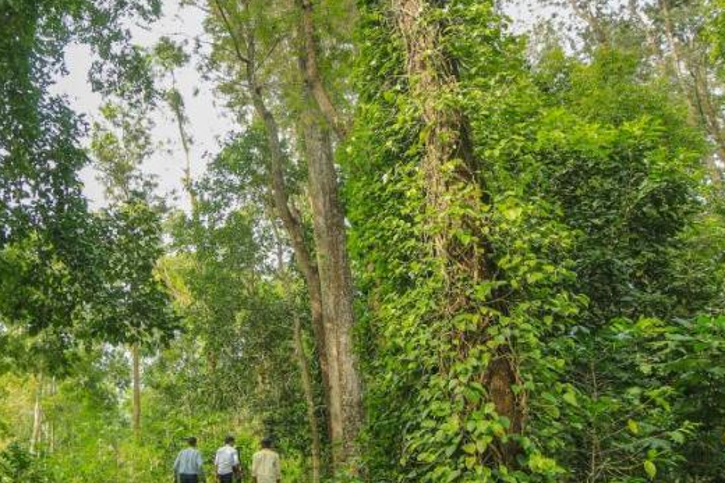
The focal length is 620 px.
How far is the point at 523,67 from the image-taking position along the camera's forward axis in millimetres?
5915

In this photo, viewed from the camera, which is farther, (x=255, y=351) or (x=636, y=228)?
(x=255, y=351)

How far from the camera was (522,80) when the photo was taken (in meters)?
5.72

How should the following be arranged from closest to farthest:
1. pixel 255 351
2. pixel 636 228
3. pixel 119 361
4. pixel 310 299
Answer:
pixel 636 228
pixel 310 299
pixel 255 351
pixel 119 361

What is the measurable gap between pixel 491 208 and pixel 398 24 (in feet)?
6.14

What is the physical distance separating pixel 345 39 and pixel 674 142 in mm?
7670

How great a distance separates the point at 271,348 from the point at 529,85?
38.7 ft

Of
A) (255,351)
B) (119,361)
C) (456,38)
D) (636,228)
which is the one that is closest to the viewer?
(456,38)

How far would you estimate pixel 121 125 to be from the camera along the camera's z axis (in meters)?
20.7

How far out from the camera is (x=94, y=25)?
37.1 ft

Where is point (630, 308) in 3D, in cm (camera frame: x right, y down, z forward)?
(281, 84, 841)

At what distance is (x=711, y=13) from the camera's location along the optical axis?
1950 centimetres

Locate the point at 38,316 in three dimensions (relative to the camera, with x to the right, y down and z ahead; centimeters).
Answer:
(-464, 106, 797)

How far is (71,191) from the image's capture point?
8.13 meters

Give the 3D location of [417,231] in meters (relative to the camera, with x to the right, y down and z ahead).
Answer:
(0.30, -0.05, 5.02)

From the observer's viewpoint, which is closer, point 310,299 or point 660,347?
point 660,347

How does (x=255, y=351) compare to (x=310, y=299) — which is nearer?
(x=310, y=299)

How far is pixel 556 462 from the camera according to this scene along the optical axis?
14.3 feet

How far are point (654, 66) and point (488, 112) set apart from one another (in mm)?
25823

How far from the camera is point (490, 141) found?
5.22 meters

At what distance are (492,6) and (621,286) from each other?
409 cm

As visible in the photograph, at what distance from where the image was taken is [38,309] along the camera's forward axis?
796 cm

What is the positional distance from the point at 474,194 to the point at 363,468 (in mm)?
3529
